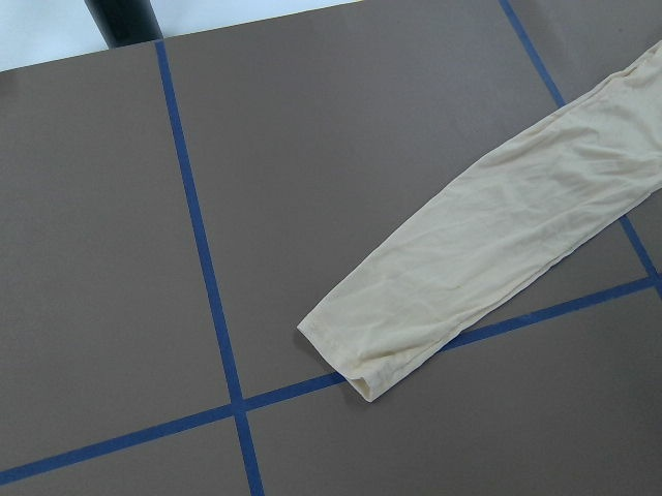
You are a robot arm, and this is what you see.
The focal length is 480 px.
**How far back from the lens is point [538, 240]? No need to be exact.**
0.46m.

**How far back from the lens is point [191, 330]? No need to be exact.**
0.42m.

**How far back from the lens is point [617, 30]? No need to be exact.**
0.56m.

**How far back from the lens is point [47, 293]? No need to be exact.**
0.42m.

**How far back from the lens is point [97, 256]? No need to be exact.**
0.44m.

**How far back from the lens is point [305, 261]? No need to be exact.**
0.45m.

